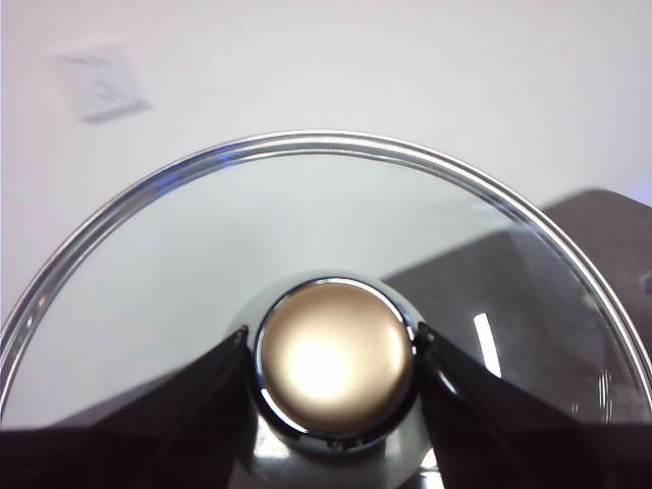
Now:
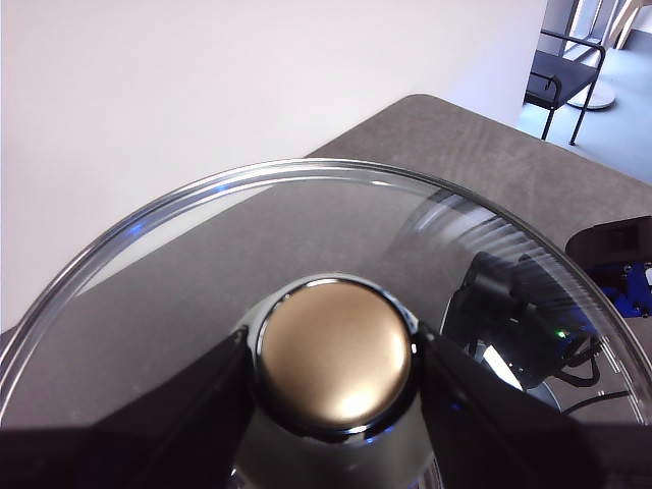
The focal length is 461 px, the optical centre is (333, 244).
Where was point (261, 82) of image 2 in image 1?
hidden
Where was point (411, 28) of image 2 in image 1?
[594, 129]
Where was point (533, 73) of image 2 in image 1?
out of view
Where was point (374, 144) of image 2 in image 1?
hidden
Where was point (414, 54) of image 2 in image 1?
[596, 153]
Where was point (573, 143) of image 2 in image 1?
out of view
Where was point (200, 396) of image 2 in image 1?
on the gripper
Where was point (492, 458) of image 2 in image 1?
on the gripper
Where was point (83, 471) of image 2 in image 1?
on the gripper
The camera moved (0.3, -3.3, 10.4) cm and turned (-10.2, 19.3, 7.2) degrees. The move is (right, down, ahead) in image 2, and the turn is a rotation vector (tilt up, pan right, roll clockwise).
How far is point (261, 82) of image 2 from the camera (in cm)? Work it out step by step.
Same point in image 1: hidden, so can't triangulate
Depth ≈ 80.9 cm
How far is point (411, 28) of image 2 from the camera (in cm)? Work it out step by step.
Same point in image 1: (594, 129)
Lens distortion: small
With the camera's turn undone = (594, 129) rotated by (10.2, -19.3, -7.2) degrees = (406, 34)
Shift in y = 34 − 28 = 6 px, too small to triangulate
Depth ≈ 103.9 cm
